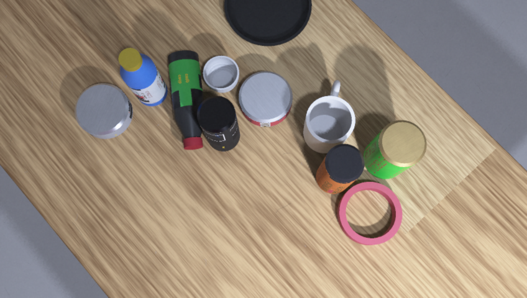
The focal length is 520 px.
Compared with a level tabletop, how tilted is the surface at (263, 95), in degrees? 0 deg
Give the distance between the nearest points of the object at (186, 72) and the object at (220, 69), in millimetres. 6 mm
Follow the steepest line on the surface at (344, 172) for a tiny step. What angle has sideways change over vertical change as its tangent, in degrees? 90 deg
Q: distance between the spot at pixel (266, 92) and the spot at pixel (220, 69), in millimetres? 96 mm
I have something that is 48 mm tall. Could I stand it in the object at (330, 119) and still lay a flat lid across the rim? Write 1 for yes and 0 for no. 1
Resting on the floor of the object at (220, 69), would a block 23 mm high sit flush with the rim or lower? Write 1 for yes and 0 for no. 1
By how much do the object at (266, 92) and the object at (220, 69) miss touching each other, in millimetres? 9 mm
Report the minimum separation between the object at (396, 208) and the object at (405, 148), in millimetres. 11 mm
